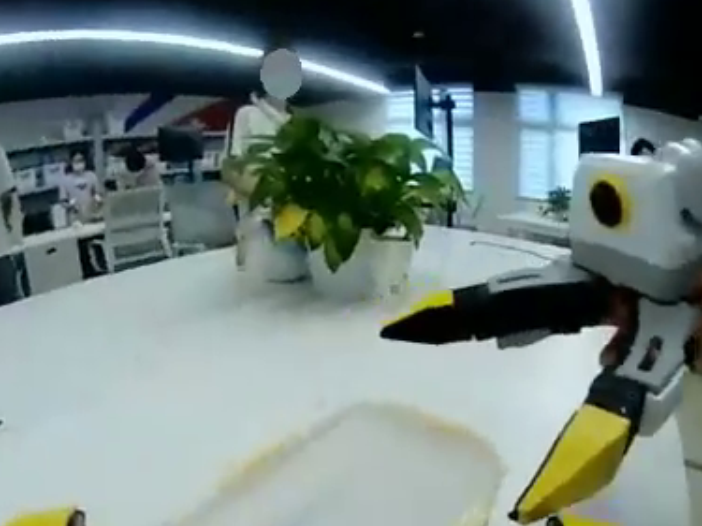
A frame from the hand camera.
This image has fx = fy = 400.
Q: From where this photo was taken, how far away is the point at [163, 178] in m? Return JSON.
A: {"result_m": 4.19}
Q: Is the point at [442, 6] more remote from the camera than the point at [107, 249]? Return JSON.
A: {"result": true}
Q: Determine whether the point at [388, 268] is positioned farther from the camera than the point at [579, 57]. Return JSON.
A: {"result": false}
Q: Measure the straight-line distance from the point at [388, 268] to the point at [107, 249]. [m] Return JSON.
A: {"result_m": 2.48}
